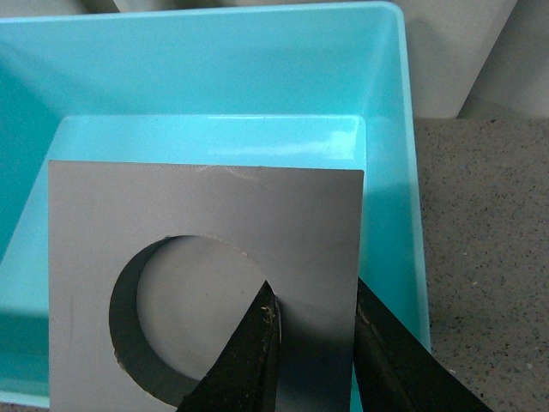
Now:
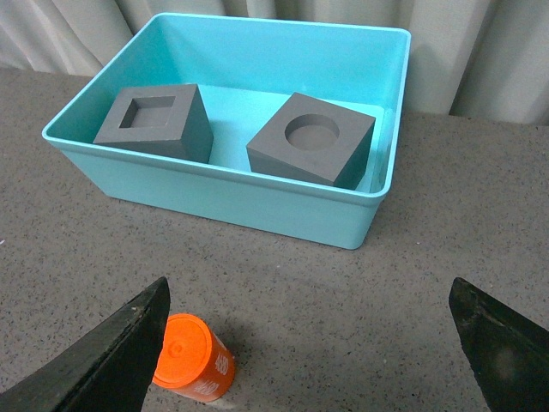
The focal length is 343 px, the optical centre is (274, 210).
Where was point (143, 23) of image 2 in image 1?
out of view
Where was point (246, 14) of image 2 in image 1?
[118, 0]
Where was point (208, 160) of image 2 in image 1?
hidden
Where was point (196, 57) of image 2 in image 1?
[62, 79]
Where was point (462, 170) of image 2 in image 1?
[498, 220]
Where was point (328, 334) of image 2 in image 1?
out of view
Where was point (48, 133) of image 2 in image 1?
out of view
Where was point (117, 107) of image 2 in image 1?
out of view
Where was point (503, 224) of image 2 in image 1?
out of view
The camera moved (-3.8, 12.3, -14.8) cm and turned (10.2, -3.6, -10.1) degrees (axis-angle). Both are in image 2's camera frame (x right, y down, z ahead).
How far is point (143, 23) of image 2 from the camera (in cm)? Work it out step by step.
Match in image 1: out of view, so can't triangulate
Estimated depth: about 47.5 cm
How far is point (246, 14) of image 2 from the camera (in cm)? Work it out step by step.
Match in image 1: (118, 0)
Lens distortion: small
Without the rotation = (118, 0) rotated by (-10.2, 3.6, 10.1) degrees = (185, 61)
Parallax in x = 185 - 246 = -61 px
Pixels from centre = 185 - 274 = -89 px
Depth = (focal length * move right - pixels from centre * move ahead) / parallax = (343 * (-3.8) - (-89) * (-14.8)) / (-61) = (-1303.4 - 1317.2) / (-61) = -2620.6 / (-61) = 43.0 cm
